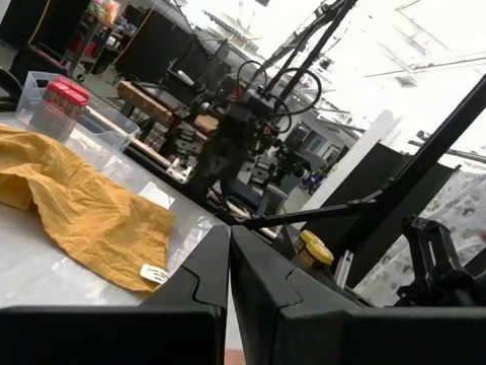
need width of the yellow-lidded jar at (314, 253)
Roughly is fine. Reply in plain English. That'd be about 50 mm.
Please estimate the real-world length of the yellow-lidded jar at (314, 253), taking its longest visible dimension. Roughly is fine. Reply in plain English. close to 75 mm
